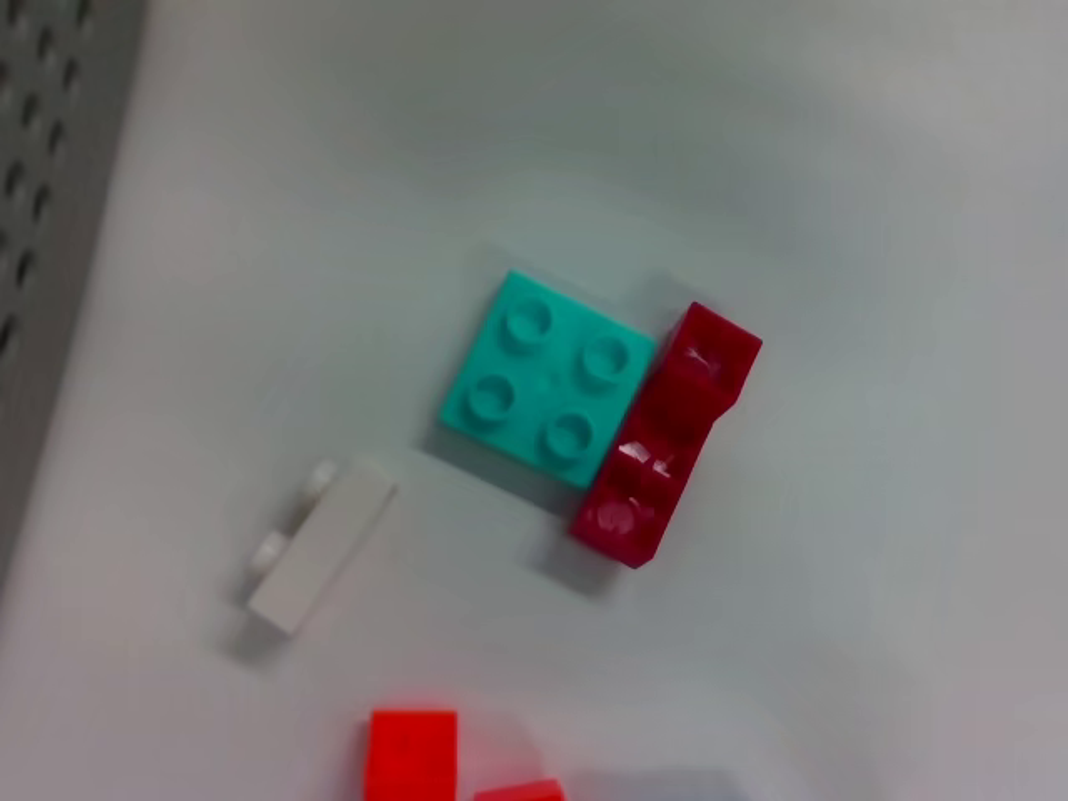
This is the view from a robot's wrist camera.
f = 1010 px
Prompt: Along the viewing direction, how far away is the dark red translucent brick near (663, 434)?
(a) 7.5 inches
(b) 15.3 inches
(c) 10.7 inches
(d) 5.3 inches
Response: (a) 7.5 inches

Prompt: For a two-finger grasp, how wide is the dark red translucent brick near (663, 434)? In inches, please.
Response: 0.6 inches.

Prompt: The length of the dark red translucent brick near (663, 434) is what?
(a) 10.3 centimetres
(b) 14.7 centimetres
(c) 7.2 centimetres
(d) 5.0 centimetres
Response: (d) 5.0 centimetres

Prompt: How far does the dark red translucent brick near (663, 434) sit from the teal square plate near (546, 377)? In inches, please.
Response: 1.0 inches.

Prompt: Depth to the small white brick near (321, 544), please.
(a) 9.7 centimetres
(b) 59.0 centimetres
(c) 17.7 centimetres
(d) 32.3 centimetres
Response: (c) 17.7 centimetres

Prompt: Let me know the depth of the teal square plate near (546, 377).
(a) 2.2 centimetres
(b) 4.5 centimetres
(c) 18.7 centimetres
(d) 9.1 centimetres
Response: (c) 18.7 centimetres

